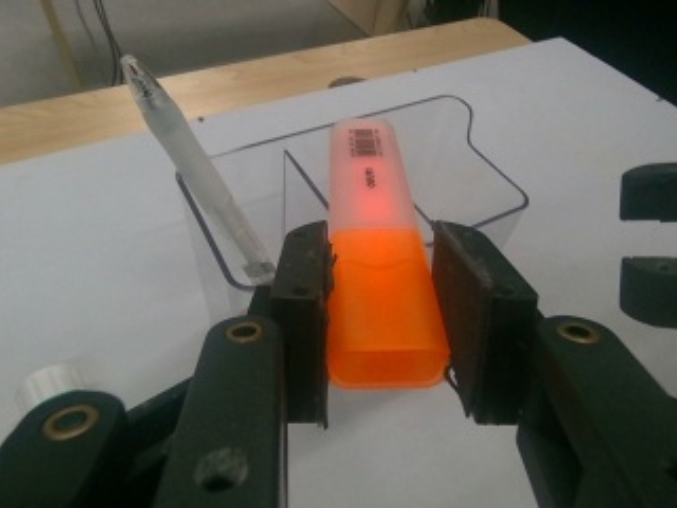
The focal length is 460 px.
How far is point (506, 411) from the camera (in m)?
0.076
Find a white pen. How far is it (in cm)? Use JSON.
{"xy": [193, 159], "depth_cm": 15.3}
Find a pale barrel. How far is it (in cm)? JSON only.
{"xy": [367, 180], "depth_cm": 11.4}
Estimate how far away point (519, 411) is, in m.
0.076
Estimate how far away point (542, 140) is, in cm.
36.8
